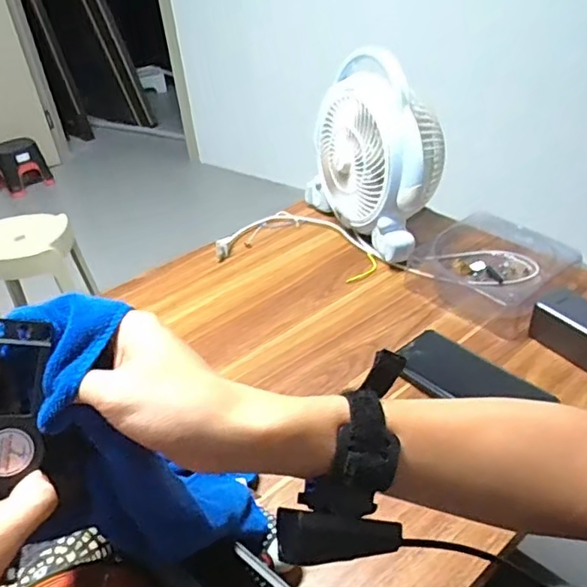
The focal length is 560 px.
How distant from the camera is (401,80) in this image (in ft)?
2.424

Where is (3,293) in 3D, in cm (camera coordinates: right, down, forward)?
(-94.8, 0.1, 183.0)

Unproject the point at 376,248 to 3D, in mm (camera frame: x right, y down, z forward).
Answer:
(123, -67, 829)

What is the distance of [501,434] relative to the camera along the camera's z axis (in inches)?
12.91

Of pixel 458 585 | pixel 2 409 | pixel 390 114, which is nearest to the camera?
pixel 2 409

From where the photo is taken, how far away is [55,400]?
0.295 metres

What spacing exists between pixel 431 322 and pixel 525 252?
0.187 m

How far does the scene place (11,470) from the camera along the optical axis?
297 millimetres

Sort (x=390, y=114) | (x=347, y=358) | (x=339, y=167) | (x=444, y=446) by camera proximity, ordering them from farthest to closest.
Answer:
(x=339, y=167)
(x=390, y=114)
(x=347, y=358)
(x=444, y=446)

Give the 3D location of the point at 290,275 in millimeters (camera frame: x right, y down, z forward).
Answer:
(-4, -26, 803)

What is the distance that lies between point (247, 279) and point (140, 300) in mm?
151

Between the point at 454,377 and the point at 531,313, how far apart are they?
0.123 m

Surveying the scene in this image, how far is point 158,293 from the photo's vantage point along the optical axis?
31.40 inches

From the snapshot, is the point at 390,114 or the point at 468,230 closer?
the point at 390,114

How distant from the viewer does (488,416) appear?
1.087ft

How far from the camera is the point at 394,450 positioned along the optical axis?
0.305 meters

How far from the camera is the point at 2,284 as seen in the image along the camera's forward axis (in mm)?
1841

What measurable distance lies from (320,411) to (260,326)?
1.384 ft

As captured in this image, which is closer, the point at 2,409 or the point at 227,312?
the point at 2,409

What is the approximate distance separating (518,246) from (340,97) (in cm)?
34.0

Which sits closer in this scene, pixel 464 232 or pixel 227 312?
pixel 227 312

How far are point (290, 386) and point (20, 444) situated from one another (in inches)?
14.53

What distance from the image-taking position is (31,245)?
1.529 meters
